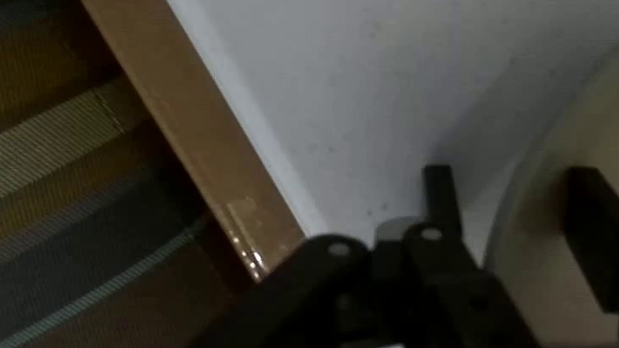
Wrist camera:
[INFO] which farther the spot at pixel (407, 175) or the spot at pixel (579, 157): The spot at pixel (407, 175)
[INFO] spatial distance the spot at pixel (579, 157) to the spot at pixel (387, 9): 62 mm
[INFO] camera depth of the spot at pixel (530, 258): 154 mm
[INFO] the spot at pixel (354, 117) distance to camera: 167 mm
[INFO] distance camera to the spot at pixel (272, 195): 187 mm
